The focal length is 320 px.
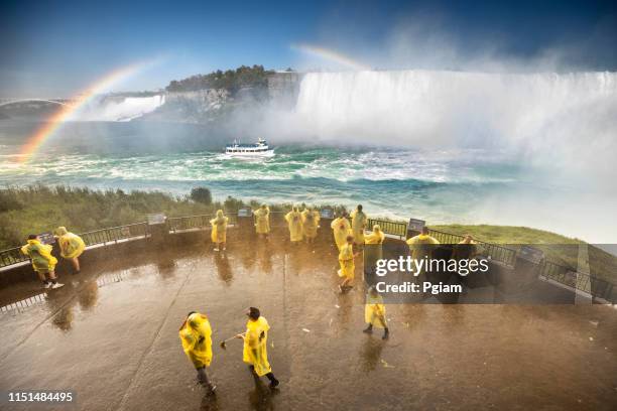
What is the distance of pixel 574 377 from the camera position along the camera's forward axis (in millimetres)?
5676

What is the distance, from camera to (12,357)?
6328mm

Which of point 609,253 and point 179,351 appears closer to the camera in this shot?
point 179,351

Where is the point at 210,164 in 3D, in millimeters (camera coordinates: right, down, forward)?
(-17229, -7157, 56000)

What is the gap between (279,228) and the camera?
13266 millimetres

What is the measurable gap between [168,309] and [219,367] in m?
2.64

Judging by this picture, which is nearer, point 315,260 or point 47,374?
point 47,374

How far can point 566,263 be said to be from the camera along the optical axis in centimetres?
1469

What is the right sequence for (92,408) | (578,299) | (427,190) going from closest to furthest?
(92,408) < (578,299) < (427,190)

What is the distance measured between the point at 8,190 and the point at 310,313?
92.3 feet

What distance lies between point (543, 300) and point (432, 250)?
2872mm

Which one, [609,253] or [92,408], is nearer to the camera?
[92,408]

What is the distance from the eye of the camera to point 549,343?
6562 mm

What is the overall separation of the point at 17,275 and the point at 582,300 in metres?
14.9

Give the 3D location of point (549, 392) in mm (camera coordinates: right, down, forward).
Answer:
(4071, 3153, 5387)

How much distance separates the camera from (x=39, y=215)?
785 inches

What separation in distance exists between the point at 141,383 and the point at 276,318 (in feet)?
9.41

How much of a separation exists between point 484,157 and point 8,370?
6355cm

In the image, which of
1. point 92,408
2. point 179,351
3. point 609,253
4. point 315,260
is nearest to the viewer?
point 92,408

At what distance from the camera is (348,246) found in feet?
26.2

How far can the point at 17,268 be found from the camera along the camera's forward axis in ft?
29.7

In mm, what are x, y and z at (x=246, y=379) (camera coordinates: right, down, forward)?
(-1099, 3083, 5664)

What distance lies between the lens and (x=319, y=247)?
11.3m
